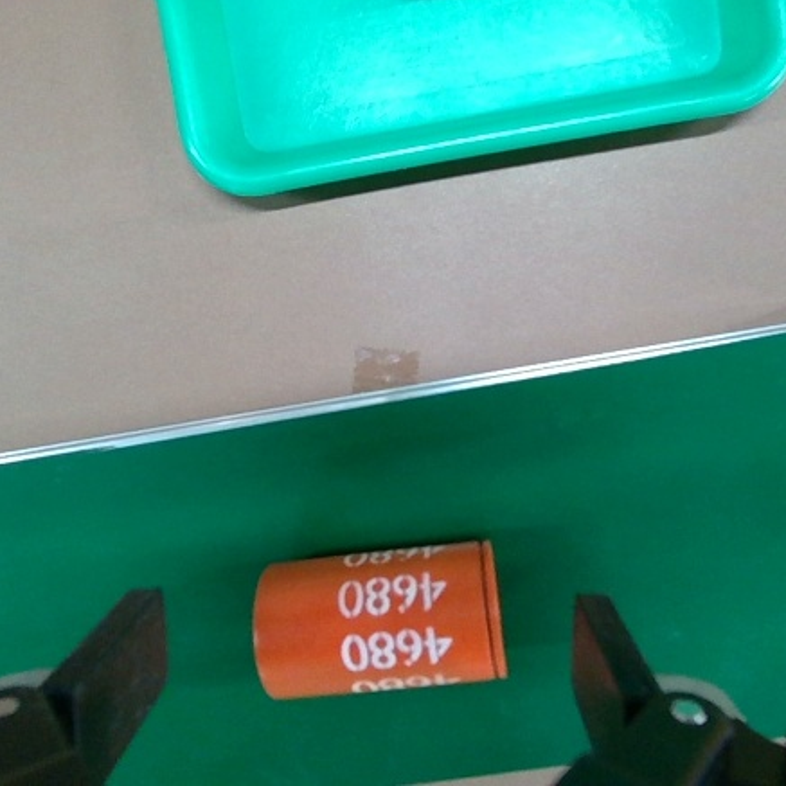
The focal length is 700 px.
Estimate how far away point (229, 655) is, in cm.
26.4
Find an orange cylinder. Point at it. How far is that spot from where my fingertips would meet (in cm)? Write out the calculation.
Where the fingertips would meet: at (376, 610), depth ≈ 16.4 cm
Orange cylinder: at (380, 619), depth ≈ 22.1 cm
Ahead = object depth - fingertip depth = 22.1 - 16.4 = 5.7 cm
Right of the fingertips ≈ -0.2 cm
Down from the fingertips ≈ 2.4 cm
Straight-line distance = sqrt(ahead^2 + right^2 + down^2) = sqrt(5.7^2 + (-0.2)^2 + 2.4^2) = 6.2 cm
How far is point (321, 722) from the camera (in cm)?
26.4
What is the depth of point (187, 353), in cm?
32.4
